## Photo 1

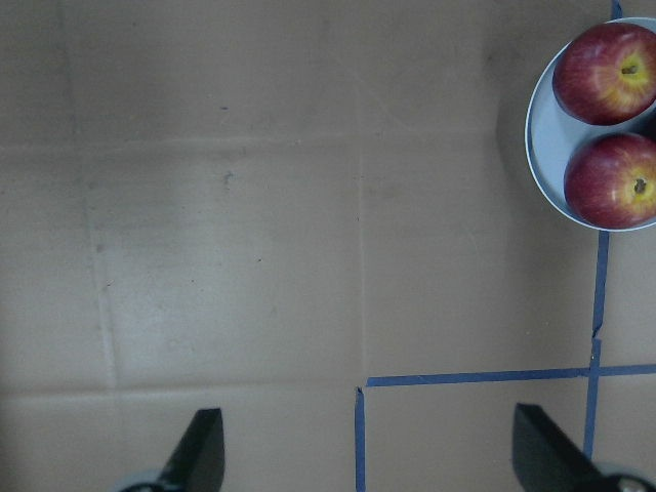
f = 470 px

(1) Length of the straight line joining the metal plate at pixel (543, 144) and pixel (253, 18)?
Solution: 11.0 inches
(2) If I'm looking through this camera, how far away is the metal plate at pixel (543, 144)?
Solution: The camera is 16.9 inches from the metal plate at pixel (543, 144).
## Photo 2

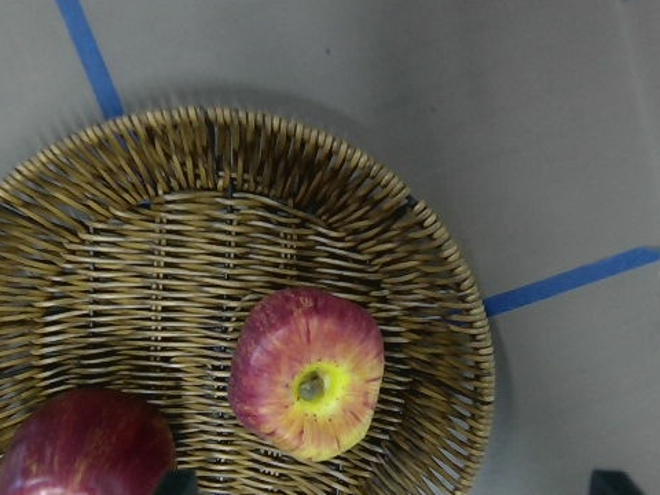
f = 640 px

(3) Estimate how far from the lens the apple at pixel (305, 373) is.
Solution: Roughly 9.9 inches.
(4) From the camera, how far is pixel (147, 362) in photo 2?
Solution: Its depth is about 12.2 inches.
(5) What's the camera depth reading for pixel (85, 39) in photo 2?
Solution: 11.4 inches or so.
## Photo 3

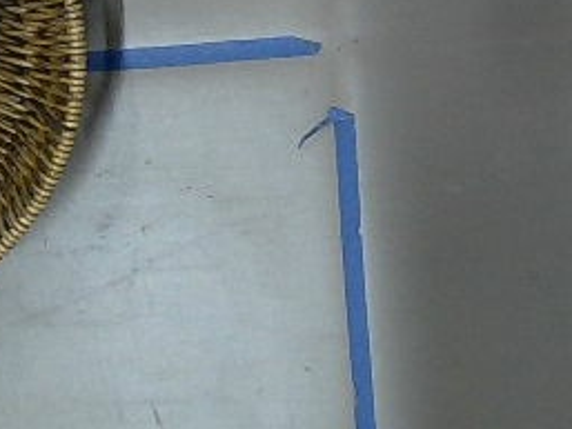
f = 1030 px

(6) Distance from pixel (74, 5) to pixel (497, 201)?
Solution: Somewhere around 8.6 inches.
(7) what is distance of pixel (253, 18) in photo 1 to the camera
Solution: 16.1 inches.
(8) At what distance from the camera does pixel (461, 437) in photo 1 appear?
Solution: Approximately 19.0 inches.
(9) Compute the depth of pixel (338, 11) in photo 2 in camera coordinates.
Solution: That's 11.5 inches.
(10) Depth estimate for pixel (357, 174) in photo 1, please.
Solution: Maybe 17.1 inches.
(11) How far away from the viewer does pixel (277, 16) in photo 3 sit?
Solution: Roughly 19.1 inches from the viewpoint.
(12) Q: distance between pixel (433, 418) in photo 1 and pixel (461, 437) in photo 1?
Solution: About 1.5 inches.
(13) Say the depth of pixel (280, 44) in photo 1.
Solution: 16.3 inches, roughly.
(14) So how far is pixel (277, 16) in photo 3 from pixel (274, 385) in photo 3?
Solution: Around 7.2 inches, point to point.
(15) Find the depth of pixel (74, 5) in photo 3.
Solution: 18.0 inches or so.
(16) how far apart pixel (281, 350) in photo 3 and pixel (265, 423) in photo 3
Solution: I'd say 1.5 inches.
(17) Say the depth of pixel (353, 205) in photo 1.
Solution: 17.3 inches, roughly.
